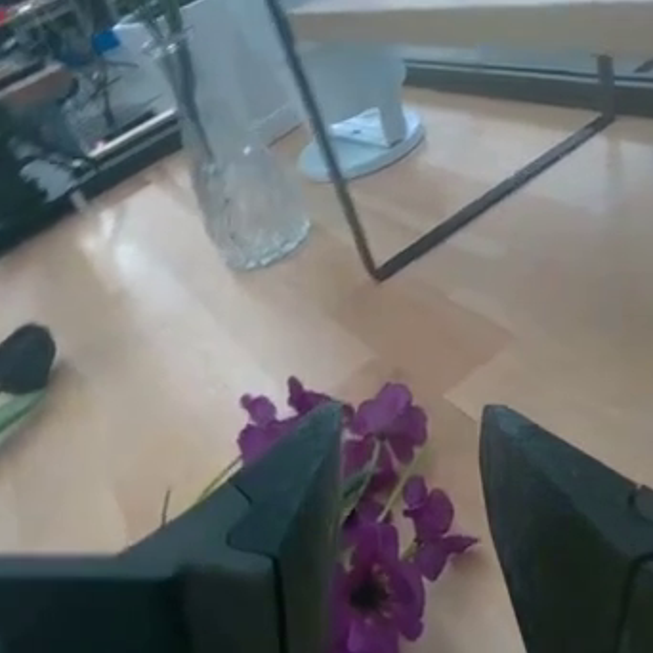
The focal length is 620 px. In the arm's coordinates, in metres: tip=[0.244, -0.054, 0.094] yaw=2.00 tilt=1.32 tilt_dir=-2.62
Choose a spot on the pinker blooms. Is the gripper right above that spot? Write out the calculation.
Pinker blooms: pixel (375, 550)
Where the gripper would land: below the picture
Error right in the picture: about -0.022 m
Error up in the picture: about 0.014 m
Picture right, in the arm's axes = (cos(yaw), sin(yaw)) = (cos(2.00), sin(2.00)) = (-0.416, 0.909)
Picture up, in the arm's axes = (-sin(yaw), cos(yaw)) = (-0.909, -0.416)
Move = error right * picture right + error up * picture up = -0.022 * (-0.416, 0.909) + 0.014 * (-0.909, -0.416) = (-0.004, -0.026) m
Goal = tip + move = (0.244, -0.054) + (-0.004, -0.026) = (0.240, -0.080) m
Length of the move = sqrt((-0.004)^2 + (-0.026)^2) = 0.026 m
Lined up (within 0.02 m)? 0.026 >= 0.02, so no
